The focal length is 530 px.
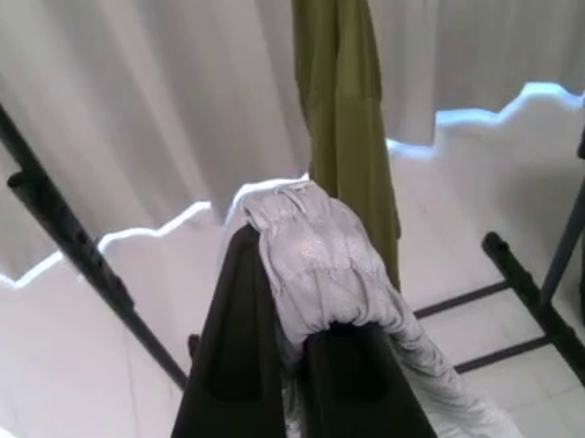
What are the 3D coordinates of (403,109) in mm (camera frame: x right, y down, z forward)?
(274, -273, 1400)

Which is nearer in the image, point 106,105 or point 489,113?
point 106,105

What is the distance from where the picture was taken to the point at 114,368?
1188 mm

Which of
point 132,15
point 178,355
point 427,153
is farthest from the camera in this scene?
point 427,153

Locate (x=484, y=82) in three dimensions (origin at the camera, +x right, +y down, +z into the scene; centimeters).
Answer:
(48.4, -34.7, 143.8)

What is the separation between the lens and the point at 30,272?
4.575 ft

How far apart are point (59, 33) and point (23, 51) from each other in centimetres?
8.3

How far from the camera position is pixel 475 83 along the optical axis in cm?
144.0

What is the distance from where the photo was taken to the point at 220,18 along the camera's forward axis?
110.5cm

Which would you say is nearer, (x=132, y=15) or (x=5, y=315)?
(x=132, y=15)

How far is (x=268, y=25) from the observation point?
113.0cm

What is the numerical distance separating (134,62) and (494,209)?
2.936ft

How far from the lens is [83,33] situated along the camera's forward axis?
40.25 inches

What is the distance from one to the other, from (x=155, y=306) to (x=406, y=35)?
86.6 centimetres

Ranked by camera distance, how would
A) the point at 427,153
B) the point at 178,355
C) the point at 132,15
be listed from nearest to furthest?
the point at 132,15 → the point at 178,355 → the point at 427,153

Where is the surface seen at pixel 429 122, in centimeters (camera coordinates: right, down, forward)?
(34.2, -24.2, 141.3)

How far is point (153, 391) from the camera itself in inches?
44.83

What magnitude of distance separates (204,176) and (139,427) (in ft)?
2.02

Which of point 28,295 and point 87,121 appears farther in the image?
point 28,295

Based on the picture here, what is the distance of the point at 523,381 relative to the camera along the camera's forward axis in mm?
1049

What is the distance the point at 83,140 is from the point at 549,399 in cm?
110.3

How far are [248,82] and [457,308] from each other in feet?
2.23

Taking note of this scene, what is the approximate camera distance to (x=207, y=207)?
1.43 metres
